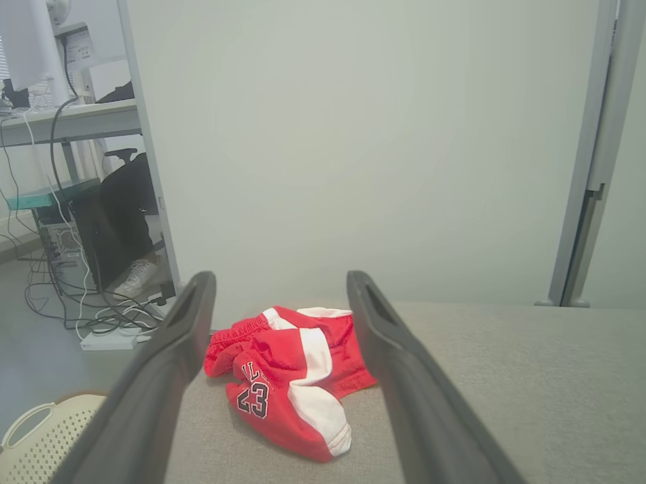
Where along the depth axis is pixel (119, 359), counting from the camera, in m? approx. 1.098 meters
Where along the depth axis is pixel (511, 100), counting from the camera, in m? approx. 0.681 meters
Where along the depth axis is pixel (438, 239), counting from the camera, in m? approx. 0.803 meters
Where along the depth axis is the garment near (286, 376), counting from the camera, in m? approx. 0.339 meters
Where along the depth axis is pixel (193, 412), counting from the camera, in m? approx. 0.365 meters
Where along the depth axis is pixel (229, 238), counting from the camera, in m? approx. 0.900 meters
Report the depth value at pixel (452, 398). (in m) approx. 0.067 meters
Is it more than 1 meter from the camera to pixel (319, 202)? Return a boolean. false
